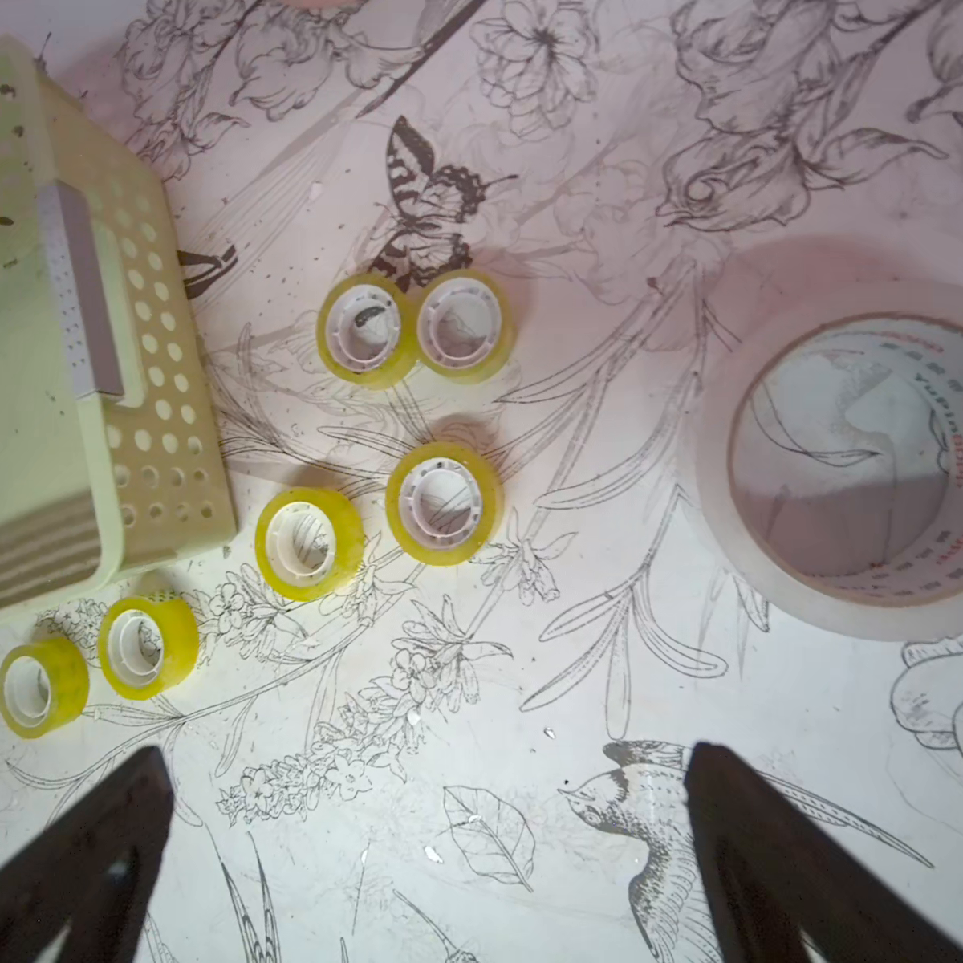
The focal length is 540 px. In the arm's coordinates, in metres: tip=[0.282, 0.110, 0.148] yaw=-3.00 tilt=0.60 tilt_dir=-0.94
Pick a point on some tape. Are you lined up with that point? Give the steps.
Tape: at (447, 501)
Spot straight below the gripper: (536, 621)
Offset right in the picture ≈ -0.040 m
Offset up in the picture ≈ 0.048 m
Picture right, in the arm's axes = (cos(yaw), sin(yaw)) = (cos(-3.00), sin(-3.00)) = (-0.990, -0.141)
Picture up, in the arm's axes = (-sin(yaw), cos(yaw)) = (0.141, -0.990)
Move = offset right × picture right + offset up × picture up = -0.040 × (-0.990, -0.141) + 0.048 × (0.141, -0.990) = (0.046, -0.042) m
New position = tip + move = (0.282, 0.110) + (0.046, -0.042) = (0.328, 0.068) m
Distance to move = √(0.046² + (-0.042)²) = 0.062 m
Lined up (within 0.02 m)? 0.062 ≥ 0.02, so no
